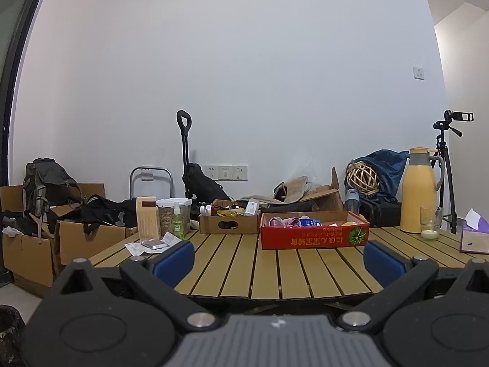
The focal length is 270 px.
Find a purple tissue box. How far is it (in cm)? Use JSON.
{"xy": [475, 240], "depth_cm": 57.1}
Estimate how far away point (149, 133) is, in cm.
147.4
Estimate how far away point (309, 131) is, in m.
1.52
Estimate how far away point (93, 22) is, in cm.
138.4
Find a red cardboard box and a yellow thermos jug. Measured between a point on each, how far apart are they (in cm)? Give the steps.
Red cardboard box: pixel (323, 235), depth ~ 74.5 cm
Yellow thermos jug: pixel (420, 187), depth ~ 83.4 cm
Offset across the image ~ 38.7 cm
Depth offset = 83.4 - 74.5 = 8.9 cm
Total distance = sqrt(offset across the image**2 + depth offset**2) = sqrt(38.7**2 + 8.9**2) = 39.7 cm
